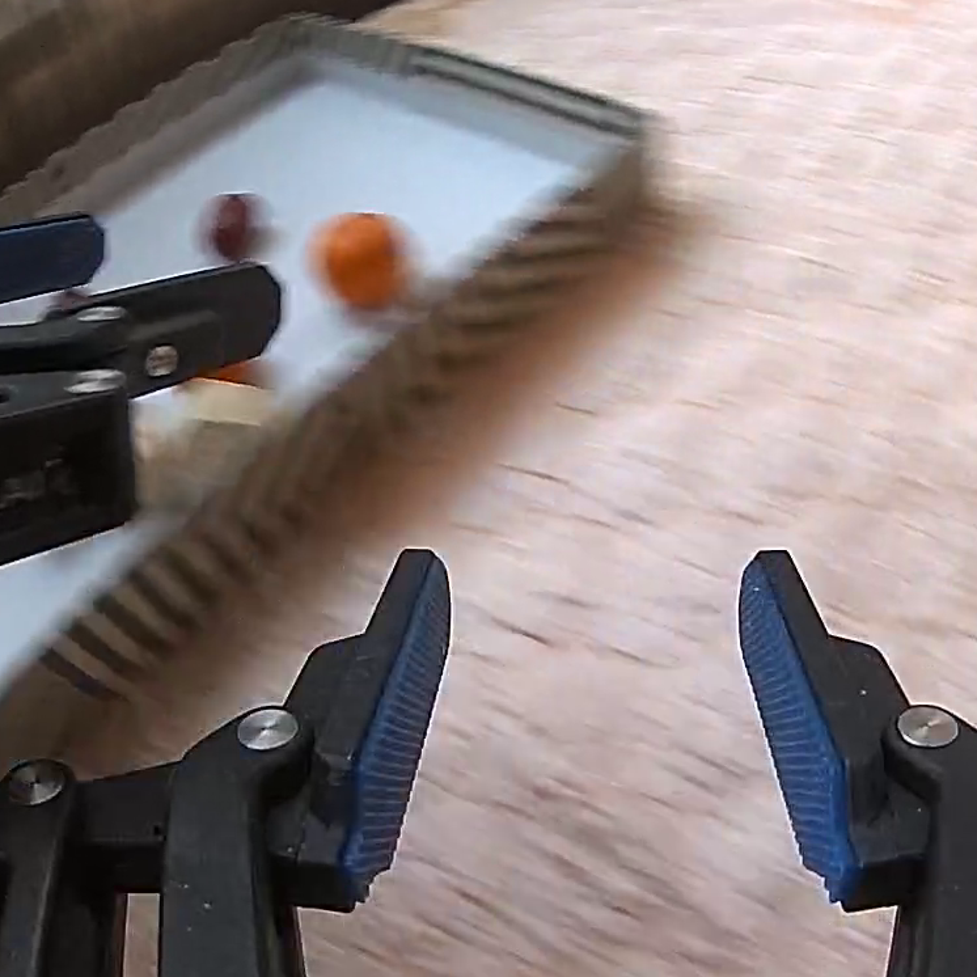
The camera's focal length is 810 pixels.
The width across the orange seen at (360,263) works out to 29 millimetres.
